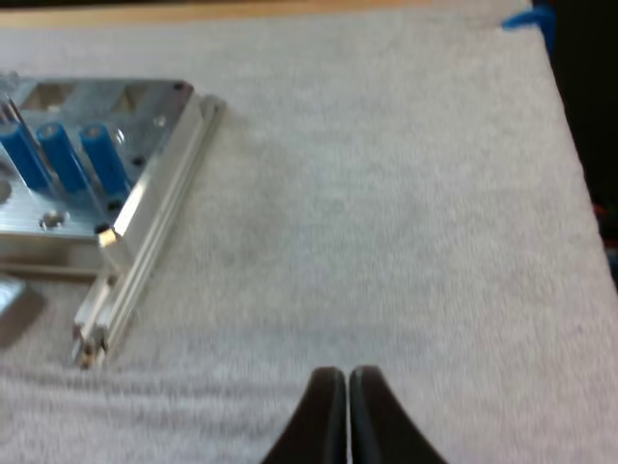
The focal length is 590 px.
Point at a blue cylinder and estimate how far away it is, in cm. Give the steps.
Location: (17, 142)
Edges: (7, 122), (41, 189)
Apparent size = √((41 − 7)² + (189 − 122)²) = 75 px
True size ≈ 5.1 cm
Distance = focal length × true size ÷ apparent size = 590 × 5.1 ÷ 75 = 40.1 cm
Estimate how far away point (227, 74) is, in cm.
61.2
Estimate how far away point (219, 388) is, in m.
0.37
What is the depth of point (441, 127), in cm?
52.3
